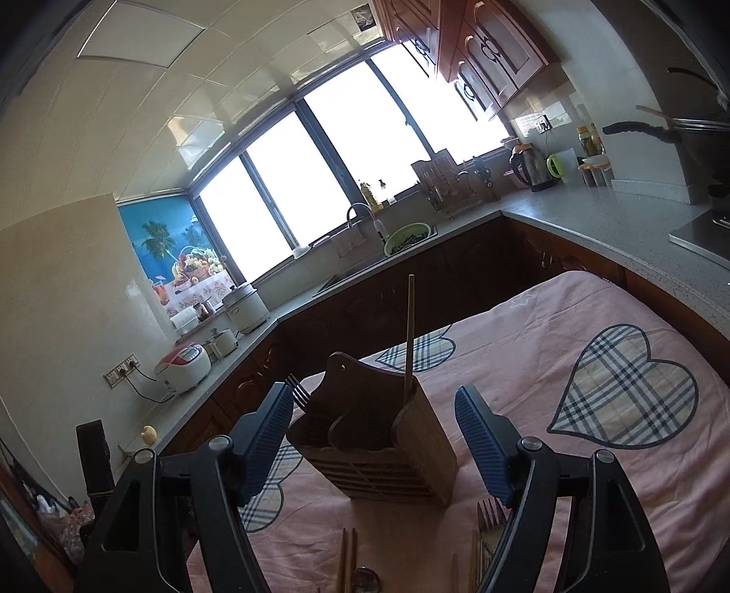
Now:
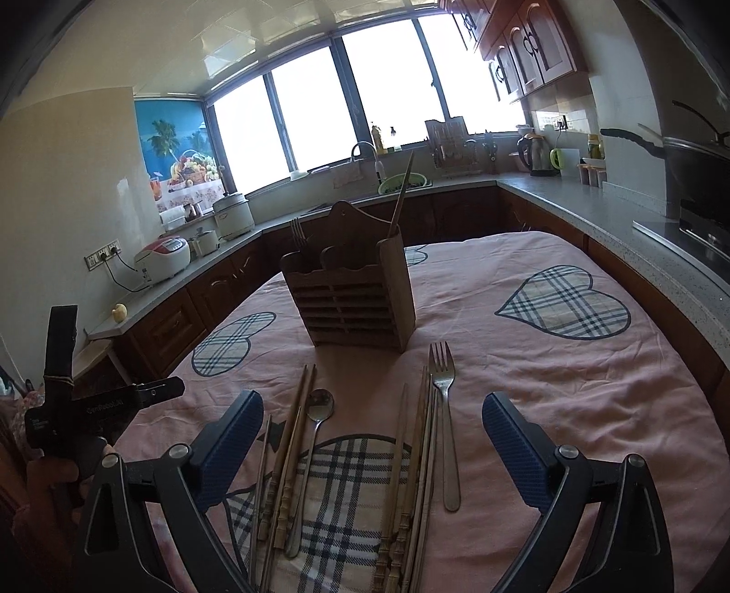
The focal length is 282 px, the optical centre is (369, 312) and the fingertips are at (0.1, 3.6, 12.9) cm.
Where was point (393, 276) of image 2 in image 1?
[421, 445]
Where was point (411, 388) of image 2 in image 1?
[461, 557]
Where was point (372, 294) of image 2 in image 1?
[399, 471]
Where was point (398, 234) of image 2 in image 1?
[416, 392]
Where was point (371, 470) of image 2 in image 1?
out of view
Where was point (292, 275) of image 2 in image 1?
[305, 448]
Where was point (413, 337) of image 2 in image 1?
[457, 483]
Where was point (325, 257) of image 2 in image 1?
[335, 437]
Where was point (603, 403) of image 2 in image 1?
[669, 537]
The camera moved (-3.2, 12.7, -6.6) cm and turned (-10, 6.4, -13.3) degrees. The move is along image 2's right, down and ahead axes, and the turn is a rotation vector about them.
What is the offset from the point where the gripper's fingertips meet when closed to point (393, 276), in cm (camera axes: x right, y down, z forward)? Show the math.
In image 1: (421, 445)
Lens distortion: too large to triangulate
Depth: about 31.7 cm
Right of the camera = (x - centre x) * depth / focal length = (393 - 369) * 31.7 / 282 = 2.7 cm
Down from the camera = (y - centre y) * depth / focal length = (276 - 312) * 31.7 / 282 = -4.0 cm
Offset = (right, down, depth) - fingertips = (2.7, -4.0, 31.7) - (0.1, 3.6, 12.9) = (2.6, -7.6, 18.8) cm
Is that point where the fingertips would close? no
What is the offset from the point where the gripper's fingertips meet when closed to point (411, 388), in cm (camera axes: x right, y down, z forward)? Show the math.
In image 1: (461, 557)
Lens distortion: too large to triangulate
Depth: about 28.9 cm
Right of the camera: about 4.4 cm
Down from the camera: about 8.0 cm
Offset = (right, down, depth) - fingertips = (4.4, 8.0, 28.9) - (0.1, 3.6, 12.9) = (4.3, 4.4, 16.0) cm
Is that point where the fingertips would close? no
